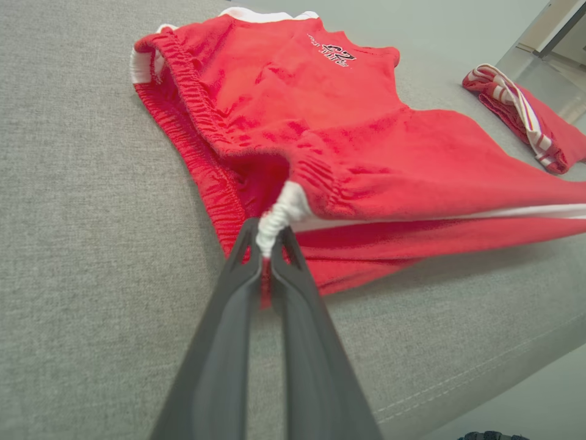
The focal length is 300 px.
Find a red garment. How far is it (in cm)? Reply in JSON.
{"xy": [558, 142], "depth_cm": 33.2}
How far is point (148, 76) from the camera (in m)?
0.197
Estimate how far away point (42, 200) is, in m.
0.142
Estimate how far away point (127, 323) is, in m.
0.129
